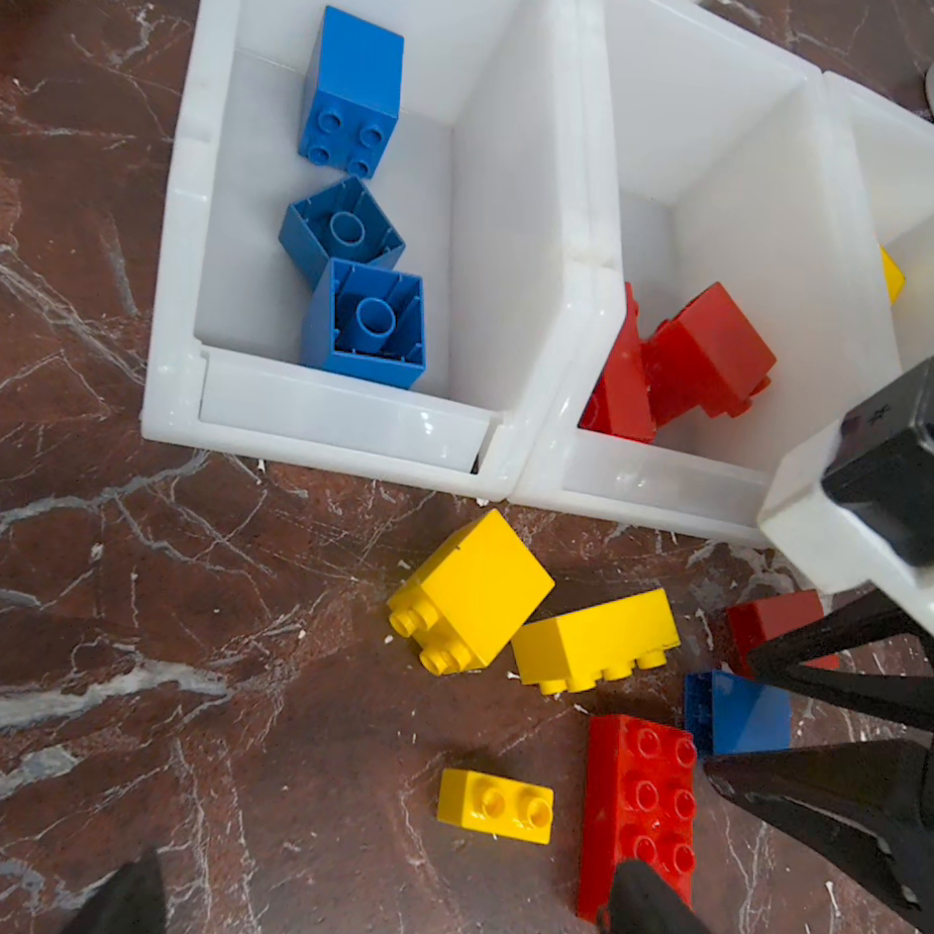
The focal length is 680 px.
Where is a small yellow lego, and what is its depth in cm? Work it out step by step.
Position in the image: (485, 803)
Edges: (440, 794), (552, 818)
Apparent size = sqrt((552 - 440)^2 + (818 - 794)^2) = 115 px
Actual size ≈ 3.6 cm
Depth = focal length * actual size / apparent size = 680 * 3.6 / 115 = 21.3 cm
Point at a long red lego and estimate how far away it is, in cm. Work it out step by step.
Position in the image: (640, 803)
Edges: (585, 816), (691, 824)
Apparent size = sqrt((691 - 585)^2 + (824 - 816)^2) = 106 px
Actual size ≈ 3.5 cm
Depth = focal length * actual size / apparent size = 680 * 3.5 / 106 = 22.5 cm
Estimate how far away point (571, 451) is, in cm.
22.8
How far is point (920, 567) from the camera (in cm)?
15.3
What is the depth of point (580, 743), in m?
0.25
